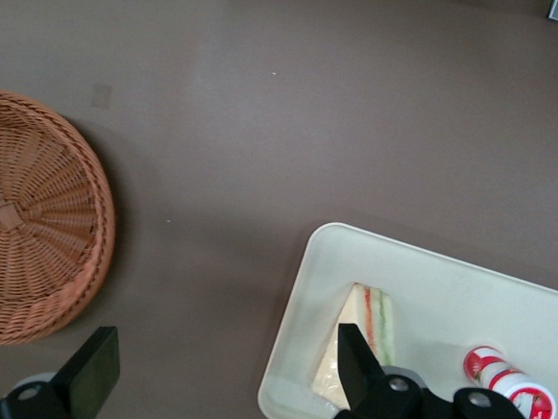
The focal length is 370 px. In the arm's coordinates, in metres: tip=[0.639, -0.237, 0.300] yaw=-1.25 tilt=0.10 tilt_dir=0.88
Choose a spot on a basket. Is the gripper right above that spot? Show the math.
Basket: at (21, 217)
Going straight down, the gripper lands at: (255, 216)
Error right in the picture ~ -0.291 m
Error up in the picture ~ 0.003 m
Picture right, in the arm's axes = (cos(yaw), sin(yaw)) = (cos(-1.25), sin(-1.25)) = (0.315, -0.949)
Picture up, in the arm's axes = (-sin(yaw), cos(yaw)) = (0.949, 0.315)
Move = error right * picture right + error up * picture up = -0.291 * (0.315, -0.949) + 0.003 * (0.949, 0.315) = (-0.089, 0.277) m
Goal = tip + move = (0.639, -0.237) + (-0.089, 0.277) = (0.550, 0.040) m
Length of the move = sqrt((-0.089)**2 + 0.277**2) = 0.291 m
Lined up (within 0.02 m)? 0.291 >= 0.02, so no
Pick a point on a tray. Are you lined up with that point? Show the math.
Tray: at (444, 290)
Going straight down, the gripper lands at: (255, 216)
Error right in the picture ~ 0.229 m
Error up in the picture ~ -0.093 m
Picture right, in the arm's axes = (cos(yaw), sin(yaw)) = (cos(-1.25), sin(-1.25)) = (0.315, -0.949)
Picture up, in the arm's axes = (-sin(yaw), cos(yaw)) = (0.949, 0.315)
Move = error right * picture right + error up * picture up = 0.229 * (0.315, -0.949) + (-0.093) * (0.949, 0.315) = (-0.016, -0.247) m
Goal = tip + move = (0.639, -0.237) + (-0.016, -0.247) = (0.623, -0.484) m
Length of the move = sqrt((-0.016)**2 + (-0.247)**2) = 0.248 m
Lined up (within 0.02 m)? 0.248 >= 0.02, so no
